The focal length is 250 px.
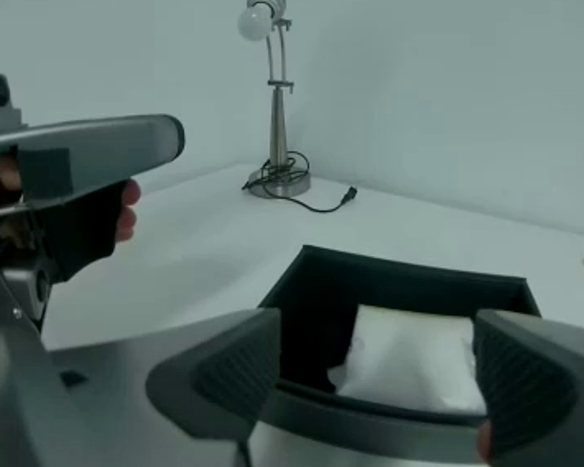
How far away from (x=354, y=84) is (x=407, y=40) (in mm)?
166

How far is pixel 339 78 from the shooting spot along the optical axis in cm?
53.6

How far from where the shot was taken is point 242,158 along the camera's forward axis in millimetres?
850

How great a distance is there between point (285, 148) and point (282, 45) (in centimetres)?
23.1

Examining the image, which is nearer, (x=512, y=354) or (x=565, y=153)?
(x=512, y=354)

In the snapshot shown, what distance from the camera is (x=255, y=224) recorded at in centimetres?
48.4

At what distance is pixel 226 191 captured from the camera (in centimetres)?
62.8

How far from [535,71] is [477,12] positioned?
0.168 meters

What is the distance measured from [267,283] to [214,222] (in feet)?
0.685

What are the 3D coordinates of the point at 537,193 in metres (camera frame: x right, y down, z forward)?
(0.492, -0.065, 0.341)

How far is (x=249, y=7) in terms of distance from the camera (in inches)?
11.51

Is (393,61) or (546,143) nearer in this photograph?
(546,143)

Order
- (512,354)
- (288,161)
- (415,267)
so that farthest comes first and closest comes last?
(288,161) → (415,267) → (512,354)

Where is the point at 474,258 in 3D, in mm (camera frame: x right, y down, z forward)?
(280, 51, 322)

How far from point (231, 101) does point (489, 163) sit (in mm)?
757

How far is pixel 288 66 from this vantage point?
62.3cm

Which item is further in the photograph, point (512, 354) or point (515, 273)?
point (515, 273)

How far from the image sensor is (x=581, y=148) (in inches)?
9.49

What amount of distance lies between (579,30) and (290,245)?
2.204ft

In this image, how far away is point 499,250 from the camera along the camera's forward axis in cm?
32.4

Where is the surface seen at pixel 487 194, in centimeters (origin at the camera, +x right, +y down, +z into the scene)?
(41.4, -7.2, 41.7)

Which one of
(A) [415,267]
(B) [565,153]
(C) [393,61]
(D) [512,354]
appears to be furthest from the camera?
(C) [393,61]

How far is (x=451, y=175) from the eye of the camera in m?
0.455
